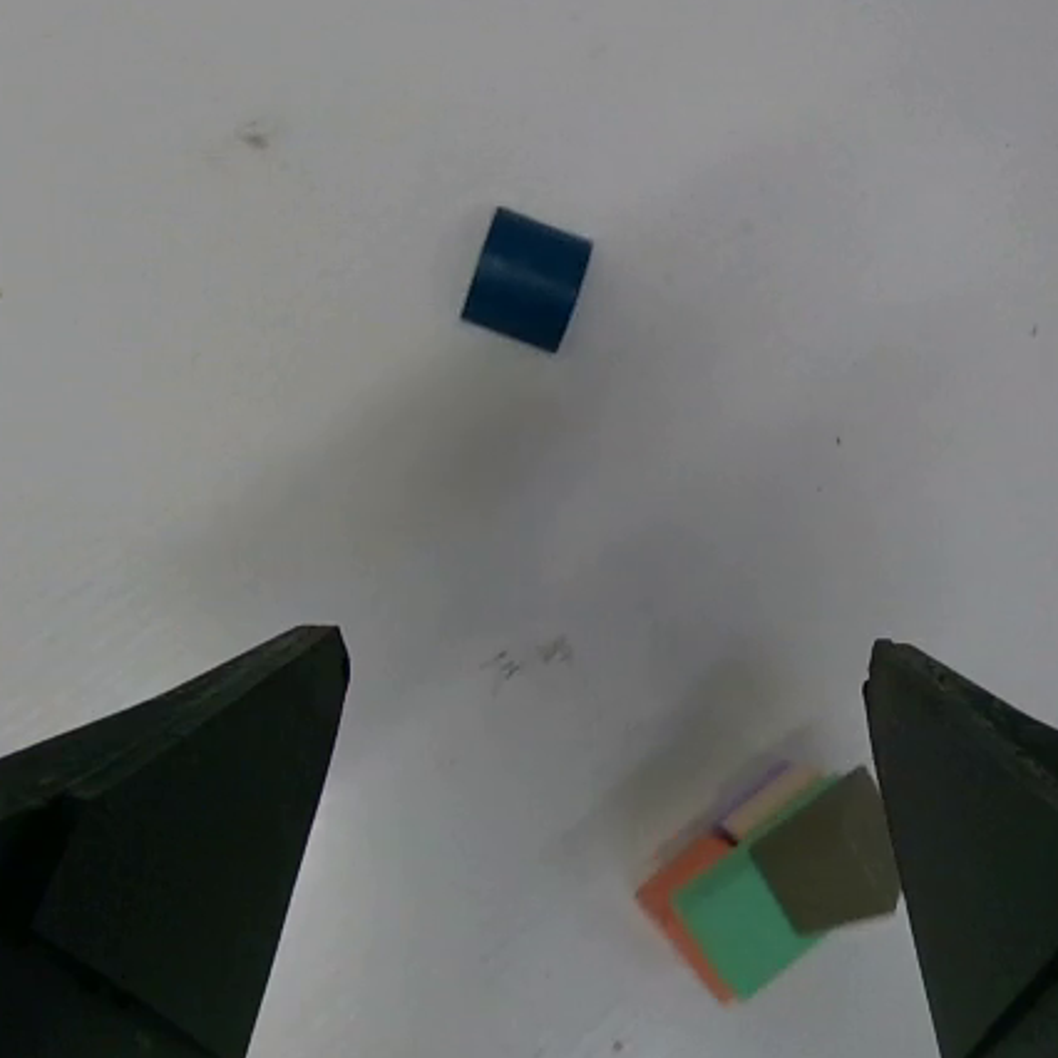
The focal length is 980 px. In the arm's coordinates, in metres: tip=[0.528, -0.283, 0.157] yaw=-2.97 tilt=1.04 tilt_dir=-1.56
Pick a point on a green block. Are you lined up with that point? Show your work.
Green block: at (728, 912)
Spot straight below the gripper: (496, 670)
Gap right in the picture ≈ 0.056 m
Gap up in the picture ≈ -0.060 m
Picture right, in the arm's axes = (cos(yaw), sin(yaw)) = (cos(-2.97), sin(-2.97)) = (-0.985, -0.171)
Picture up, in the arm's axes = (-sin(yaw), cos(yaw)) = (0.171, -0.985)
Move = gap right × picture right + gap up × picture up = 0.056 × (-0.985, -0.171) + (-0.060) × (0.171, -0.985) = (-0.065, 0.050) m
Goal = tip + move = (0.528, -0.283) + (-0.065, 0.050) = (0.463, -0.233) m
Length of the move = √((-0.065)² + 0.050²) = 0.082 m
Lined up (within 0.02 m)? 0.082 ≥ 0.02, so no
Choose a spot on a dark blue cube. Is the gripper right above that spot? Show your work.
Dark blue cube: at (530, 266)
Spot straight below the gripper: (496, 670)
Gap right in the picture ≈ 0.005 m
Gap up in the picture ≈ 0.114 m
Picture right, in the arm's axes = (cos(yaw), sin(yaw)) = (cos(-2.97), sin(-2.97)) = (-0.985, -0.171)
Picture up, in the arm's axes = (-sin(yaw), cos(yaw)) = (0.171, -0.985)
Move = gap right × picture right + gap up × picture up = 0.005 × (-0.985, -0.171) + 0.114 × (0.171, -0.985) = (0.015, -0.113) m
Goal = tip + move = (0.528, -0.283) + (0.015, -0.113) = (0.543, -0.396) m
Length of the move = √(0.015² + (-0.113)²) = 0.114 m
Lined up (within 0.02 m)? 0.114 ≥ 0.02, so no
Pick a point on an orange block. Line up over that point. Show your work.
Orange block: at (679, 877)
Spot straight below the gripper: (496, 670)
Gap right in the picture ≈ 0.052 m
Gap up in the picture ≈ -0.058 m
Picture right, in the arm's axes = (cos(yaw), sin(yaw)) = (cos(-2.97), sin(-2.97)) = (-0.985, -0.171)
Picture up, in the arm's axes = (-sin(yaw), cos(yaw)) = (0.171, -0.985)
Move = gap right × picture right + gap up × picture up = 0.052 × (-0.985, -0.171) + (-0.058) × (0.171, -0.985) = (-0.061, 0.048) m
Goal = tip + move = (0.528, -0.283) + (-0.061, 0.048) = (0.467, -0.235) m
Length of the move = √((-0.061)² + 0.048²) = 0.078 m
Already lined up (within 0.02 m)? 0.078 ≥ 0.02, so no
